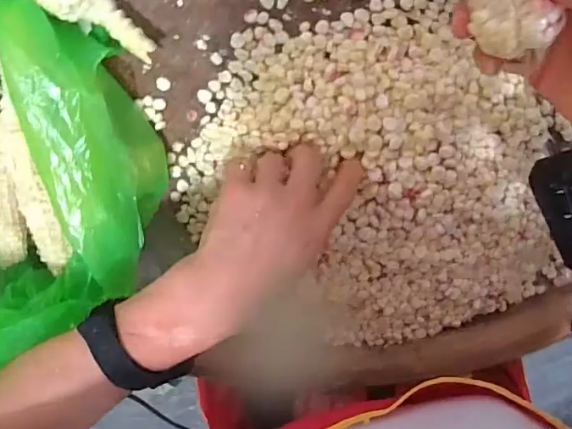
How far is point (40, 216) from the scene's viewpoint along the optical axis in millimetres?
336

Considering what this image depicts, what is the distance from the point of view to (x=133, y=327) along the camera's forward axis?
29.0cm

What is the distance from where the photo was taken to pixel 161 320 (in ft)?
0.954

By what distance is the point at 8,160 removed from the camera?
0.315m

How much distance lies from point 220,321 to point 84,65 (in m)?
0.176

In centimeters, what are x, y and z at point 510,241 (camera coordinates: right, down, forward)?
(19.4, 2.8, 42.1)

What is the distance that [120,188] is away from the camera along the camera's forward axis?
0.320 metres

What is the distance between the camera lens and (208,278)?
0.970 feet

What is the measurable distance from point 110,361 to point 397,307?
258mm

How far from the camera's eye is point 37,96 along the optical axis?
273 mm

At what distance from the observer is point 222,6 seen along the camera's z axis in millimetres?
330

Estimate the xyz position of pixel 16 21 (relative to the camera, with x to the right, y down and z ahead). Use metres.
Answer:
(-0.168, -0.118, 0.277)

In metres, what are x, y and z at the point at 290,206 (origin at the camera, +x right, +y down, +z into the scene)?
(0.003, -0.005, 0.312)

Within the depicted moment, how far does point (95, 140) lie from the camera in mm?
297
